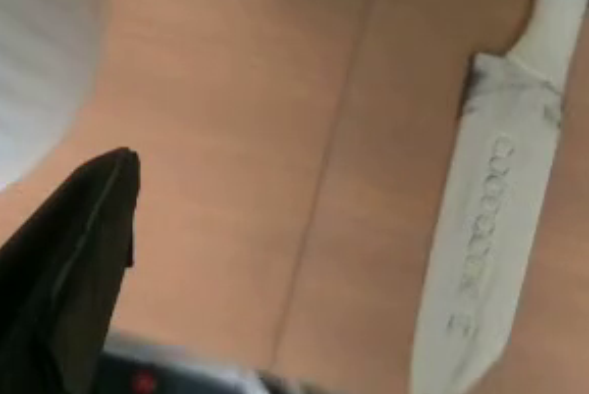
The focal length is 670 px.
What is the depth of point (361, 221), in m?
0.31
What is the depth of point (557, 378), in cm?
29.9
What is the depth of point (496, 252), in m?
0.29
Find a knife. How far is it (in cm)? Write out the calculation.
Position in the image: (514, 190)
Opposite edges: (462, 108), (561, 133)
Size in the image = √((561 - 462)² + (133 - 108)²) = 102 px
Actual size ≈ 4.6 cm
Depth = focal length × actual size / size in the image = 670 × 4.6 / 102 = 30.2 cm
